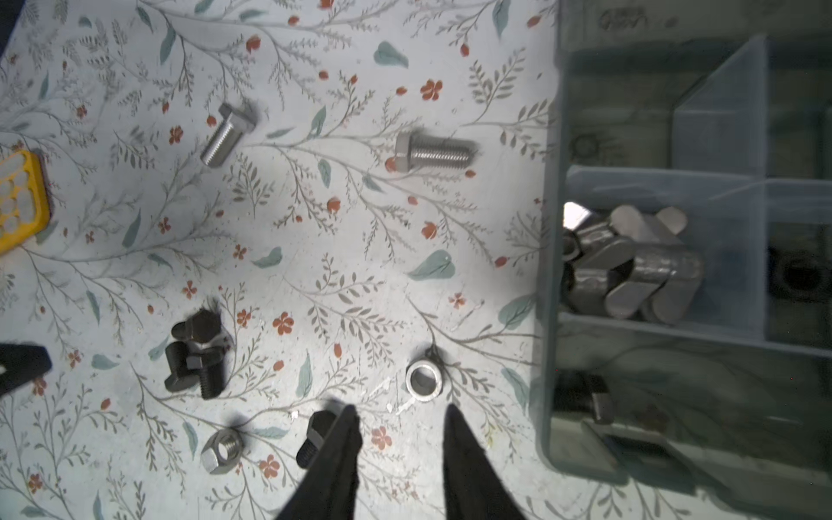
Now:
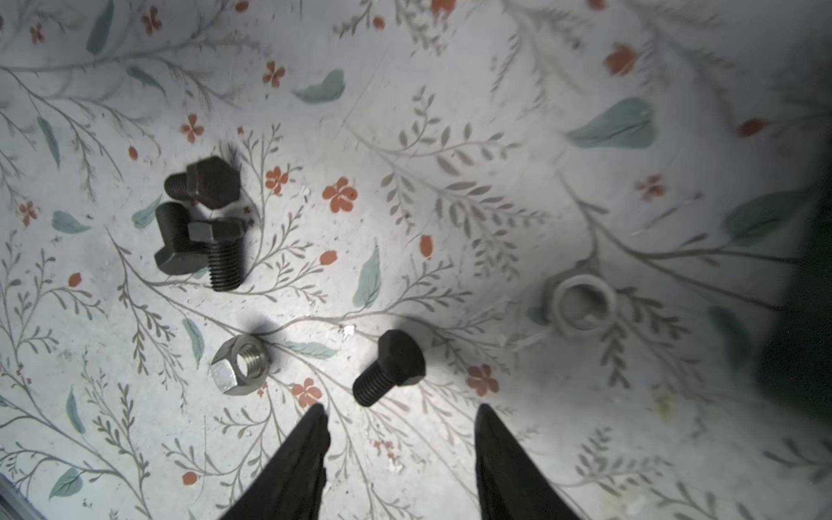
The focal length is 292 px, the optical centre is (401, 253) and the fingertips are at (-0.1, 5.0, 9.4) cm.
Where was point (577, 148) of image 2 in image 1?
[415, 281]
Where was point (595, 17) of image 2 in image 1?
[413, 208]
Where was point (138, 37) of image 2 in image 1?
[156, 236]
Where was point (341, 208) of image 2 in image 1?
[284, 331]
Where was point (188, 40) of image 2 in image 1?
[187, 235]
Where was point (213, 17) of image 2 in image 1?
[202, 221]
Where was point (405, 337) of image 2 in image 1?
[330, 414]
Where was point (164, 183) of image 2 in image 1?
[171, 329]
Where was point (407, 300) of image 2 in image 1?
[330, 388]
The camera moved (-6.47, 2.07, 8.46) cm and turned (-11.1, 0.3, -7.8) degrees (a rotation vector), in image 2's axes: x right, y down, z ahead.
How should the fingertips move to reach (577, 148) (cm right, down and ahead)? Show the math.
In image 1: (415, 281)
Lens distortion: small
Without the rotation = (415, 281) rotated by (11.1, -0.3, 7.8) degrees = (413, 226)
Shift in x = 413 - 577 = -164 px
Pixels from centre = 413 - 401 = 12 px
Depth = (focal length × move right - pixels from centre × move ahead) / shift = (292 × (-6.47) - 12 × 8.46) / (-164) = (-1889.24 - 101.52) / (-164) = -1990.76 / (-164) = 12.1 cm
Right of the camera ≈ 7.3 cm
Down from the camera ≈ -4.1 cm
From the fingertips = (right, down, depth) - fingertips = (7.3, -4.1, 12.1) - (-0.1, 5.0, 9.4) = (7.4, -9.1, 2.7) cm
Would closing now pinch that exact spot? no
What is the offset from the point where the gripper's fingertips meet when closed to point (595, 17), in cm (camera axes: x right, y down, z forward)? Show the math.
In image 1: (413, 208)
Lens distortion: small
Without the rotation = (413, 208) rotated by (11.1, -0.3, 7.8) degrees = (422, 150)
Shift in x = 422 - 595 = -173 px
Pixels from centre = 422 - 401 = 21 px
Depth = (focal length × move right - pixels from centre × move ahead) / shift = (292 × (-6.47) - 21 × 8.46) / (-173) = (-1889.24 - 177.66) / (-173) = -2066.9 / (-173) = 11.9 cm
Right of the camera ≈ 7.9 cm
Down from the camera ≈ -9.0 cm
From the fingertips = (right, down, depth) - fingertips = (7.9, -9.0, 11.9) - (-0.1, 5.0, 9.4) = (8.0, -14.0, 2.5) cm
Would closing now pinch that exact spot? no
